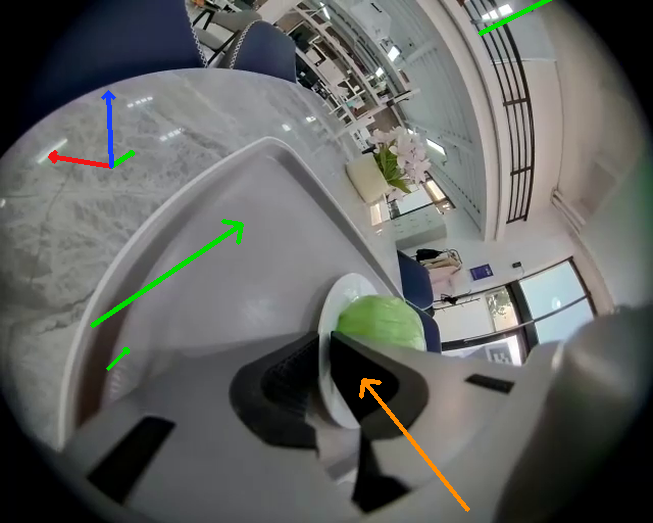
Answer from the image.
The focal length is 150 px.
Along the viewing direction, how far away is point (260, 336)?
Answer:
8.7 cm
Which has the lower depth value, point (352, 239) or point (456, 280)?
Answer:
Point (352, 239)
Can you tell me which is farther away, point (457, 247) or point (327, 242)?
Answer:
Point (457, 247)
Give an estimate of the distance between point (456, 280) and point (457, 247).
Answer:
96.8 cm
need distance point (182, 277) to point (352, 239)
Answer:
18.9 cm
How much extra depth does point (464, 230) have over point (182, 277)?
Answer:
296.2 cm
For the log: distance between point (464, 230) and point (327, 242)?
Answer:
450.8 cm
